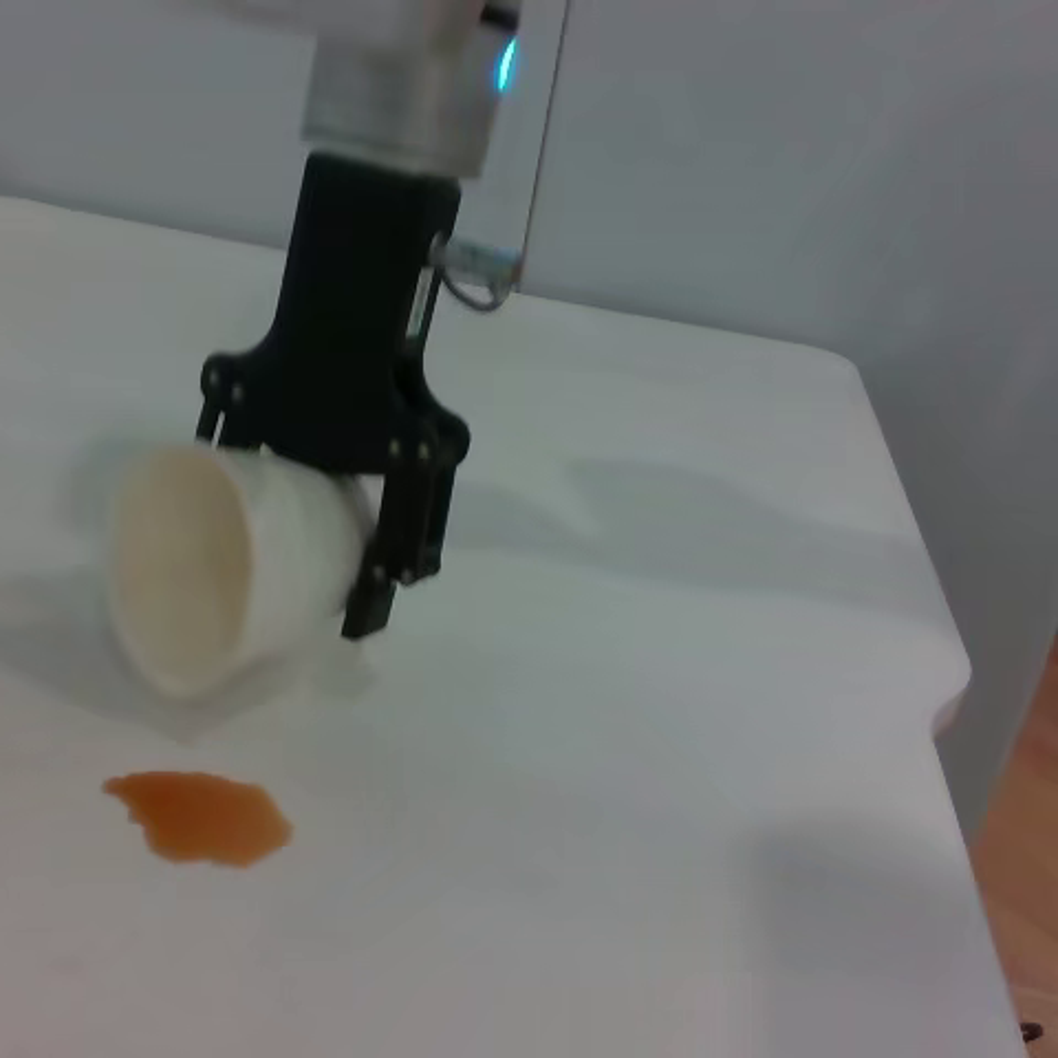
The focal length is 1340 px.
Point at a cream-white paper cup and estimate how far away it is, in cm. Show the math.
Position in the image: (210, 563)
Opposite edges: (106, 562), (351, 589)
Span in pixels = sqrt((351 - 106)^2 + (589 - 562)^2) = 246 px
Real span ≈ 7.9 cm
Distance = focal length * real span / span in pixels = 1340 * 7.9 / 246 = 43.0 cm
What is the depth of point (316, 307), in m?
0.410
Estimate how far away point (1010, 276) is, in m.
0.779
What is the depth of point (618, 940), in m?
0.362
